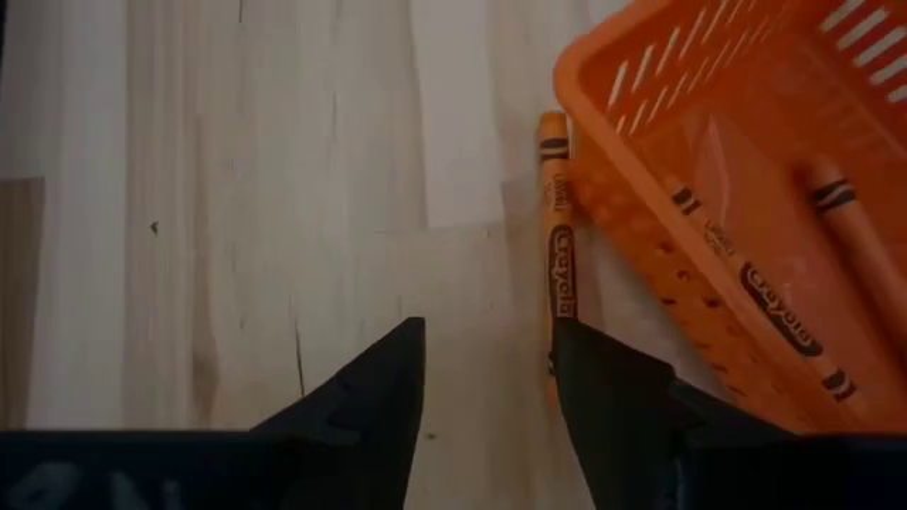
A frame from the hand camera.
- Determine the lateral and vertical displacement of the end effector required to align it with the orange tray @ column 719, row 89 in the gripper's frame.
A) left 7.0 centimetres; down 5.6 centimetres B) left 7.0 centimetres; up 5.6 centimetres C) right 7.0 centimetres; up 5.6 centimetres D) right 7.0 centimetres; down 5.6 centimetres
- C
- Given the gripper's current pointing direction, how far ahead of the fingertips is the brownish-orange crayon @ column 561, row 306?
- 1.7 centimetres.
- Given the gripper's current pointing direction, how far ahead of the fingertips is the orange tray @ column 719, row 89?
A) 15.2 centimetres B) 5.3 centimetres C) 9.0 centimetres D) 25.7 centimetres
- B
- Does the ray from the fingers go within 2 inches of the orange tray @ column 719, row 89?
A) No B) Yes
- A
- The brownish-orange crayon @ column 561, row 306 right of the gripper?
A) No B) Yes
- B
